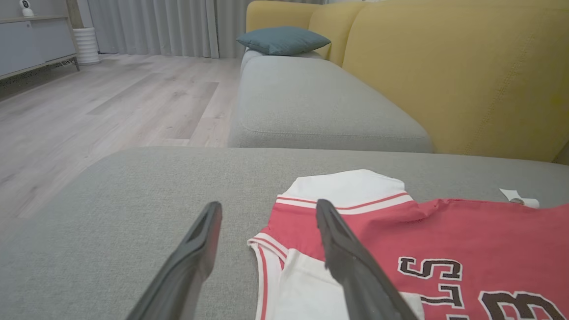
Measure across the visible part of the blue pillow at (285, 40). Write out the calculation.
Physical span ~ 64.3 cm
Edges: (237, 40), (330, 40)
Apparent span = 330 - 237 = 93 px
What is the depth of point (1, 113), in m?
1.436
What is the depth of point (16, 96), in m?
1.696
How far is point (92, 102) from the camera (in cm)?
164.8
